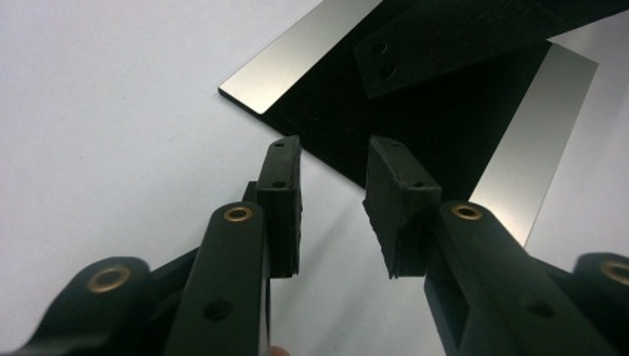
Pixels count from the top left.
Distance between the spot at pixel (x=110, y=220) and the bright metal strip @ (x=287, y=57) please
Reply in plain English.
~4.8 inches
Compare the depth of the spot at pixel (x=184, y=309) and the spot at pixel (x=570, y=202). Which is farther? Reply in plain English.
The spot at pixel (x=570, y=202), I'd say.
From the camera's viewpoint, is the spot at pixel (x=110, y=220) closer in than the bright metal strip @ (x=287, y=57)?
Yep.
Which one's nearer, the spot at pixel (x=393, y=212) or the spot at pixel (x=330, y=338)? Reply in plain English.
The spot at pixel (x=393, y=212) is closer.
